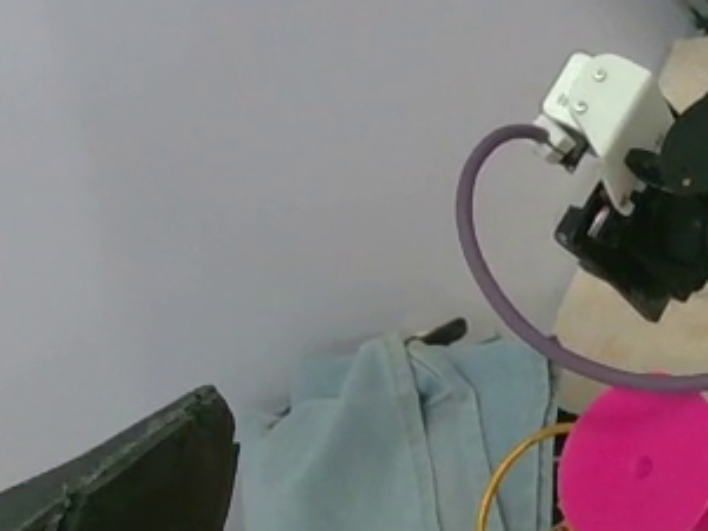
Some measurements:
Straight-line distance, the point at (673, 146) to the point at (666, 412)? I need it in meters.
About 0.127 m.
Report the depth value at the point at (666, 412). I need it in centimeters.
I'd say 34.7 cm.
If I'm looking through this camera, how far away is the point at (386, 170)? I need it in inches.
Approximately 32.3 in.
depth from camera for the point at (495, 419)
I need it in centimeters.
Somewhere near 64.7 cm.
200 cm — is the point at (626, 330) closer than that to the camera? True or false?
True.
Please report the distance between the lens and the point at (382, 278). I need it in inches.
Its depth is about 32.6 in.
